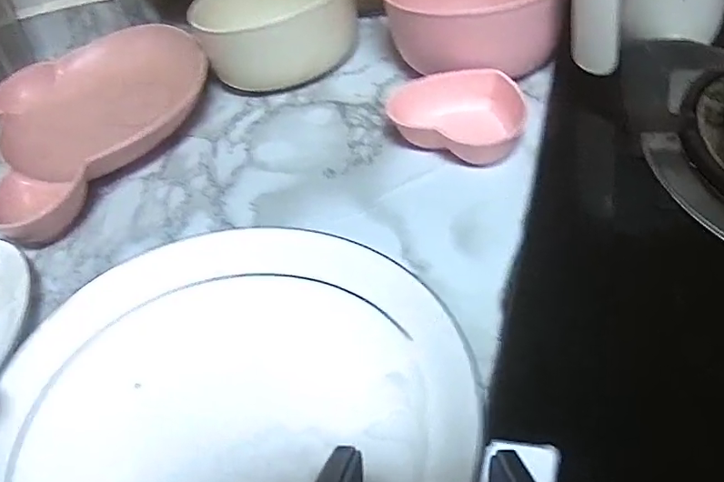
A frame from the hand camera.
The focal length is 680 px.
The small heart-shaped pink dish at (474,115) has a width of 7.3cm.
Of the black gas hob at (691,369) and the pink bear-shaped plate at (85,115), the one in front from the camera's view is the black gas hob.
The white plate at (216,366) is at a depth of 26.2cm.
